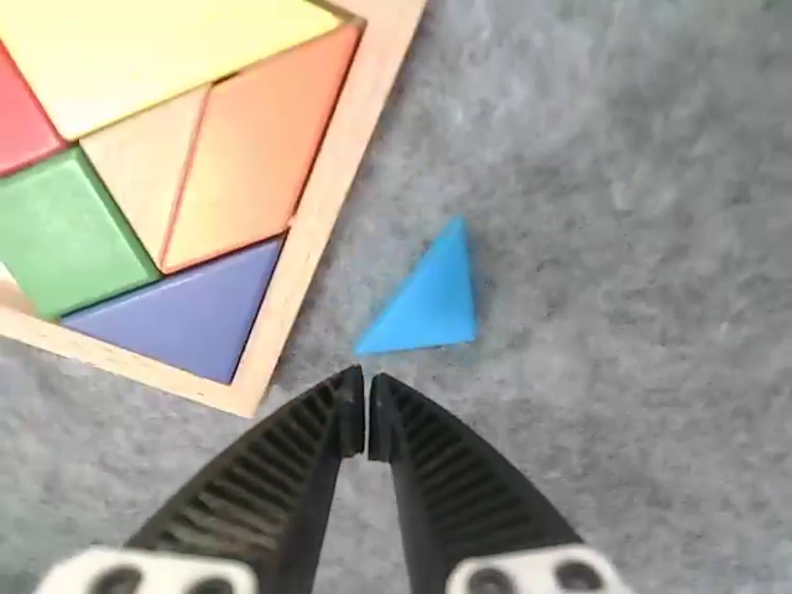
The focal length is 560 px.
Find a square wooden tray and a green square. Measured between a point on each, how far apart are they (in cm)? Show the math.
Square wooden tray: at (391, 19), depth ≈ 11.7 cm
Green square: at (72, 253), depth ≈ 13.7 cm
Difference across the image ≈ 9.2 cm
Depth difference = 13.7 - 11.7 = 2.0 cm
Total distance = √(difference across the image² + depth difference²) = √(9.2² + 2.0²) = 9.4 cm
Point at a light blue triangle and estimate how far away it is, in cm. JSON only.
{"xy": [430, 312], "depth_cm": 15.0}
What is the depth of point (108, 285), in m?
0.141
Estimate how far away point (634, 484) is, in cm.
18.1
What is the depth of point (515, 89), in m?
0.131
